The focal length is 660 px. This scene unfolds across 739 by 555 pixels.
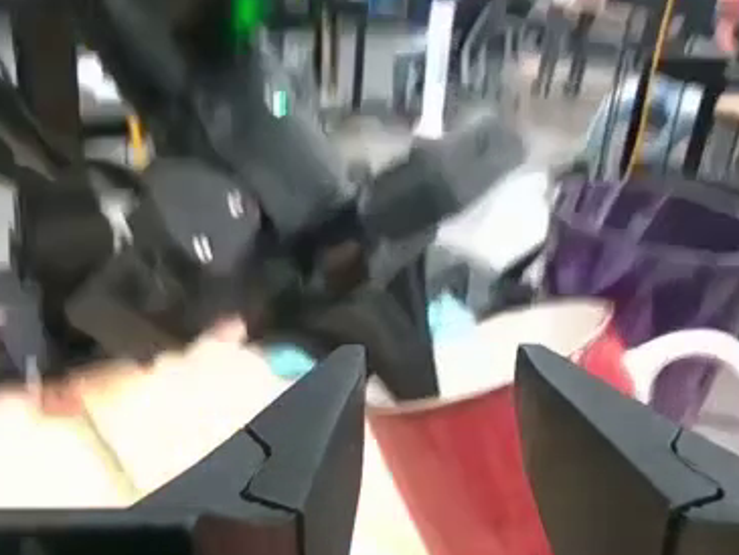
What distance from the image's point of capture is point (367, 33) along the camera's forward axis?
532.9cm

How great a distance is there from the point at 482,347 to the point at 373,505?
28.6cm

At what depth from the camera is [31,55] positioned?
487 millimetres

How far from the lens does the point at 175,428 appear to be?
22.98 inches

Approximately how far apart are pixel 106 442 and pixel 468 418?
451 millimetres

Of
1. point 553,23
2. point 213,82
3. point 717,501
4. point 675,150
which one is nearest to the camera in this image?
point 717,501

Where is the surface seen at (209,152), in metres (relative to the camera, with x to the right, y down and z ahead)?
(-0.054, -0.042, 0.223)

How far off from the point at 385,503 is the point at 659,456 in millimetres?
481

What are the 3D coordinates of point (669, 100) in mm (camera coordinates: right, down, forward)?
(1430, -845, 3053)

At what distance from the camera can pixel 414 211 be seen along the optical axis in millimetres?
190

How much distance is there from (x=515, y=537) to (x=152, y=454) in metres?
0.42

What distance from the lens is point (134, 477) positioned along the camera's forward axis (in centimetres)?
52.8

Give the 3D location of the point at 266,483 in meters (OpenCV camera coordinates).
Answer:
(-0.010, 0.019, 0.063)

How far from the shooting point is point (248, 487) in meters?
0.06

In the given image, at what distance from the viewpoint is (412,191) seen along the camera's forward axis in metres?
0.19

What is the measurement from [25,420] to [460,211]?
52.7cm

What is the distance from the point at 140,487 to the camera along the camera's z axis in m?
0.52

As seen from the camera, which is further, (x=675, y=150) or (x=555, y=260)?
(x=675, y=150)

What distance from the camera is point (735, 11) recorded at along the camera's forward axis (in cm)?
305.1

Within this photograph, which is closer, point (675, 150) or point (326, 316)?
point (326, 316)

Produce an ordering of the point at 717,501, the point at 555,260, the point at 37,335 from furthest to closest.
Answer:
the point at 37,335 → the point at 555,260 → the point at 717,501

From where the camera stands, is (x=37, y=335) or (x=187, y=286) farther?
(x=37, y=335)
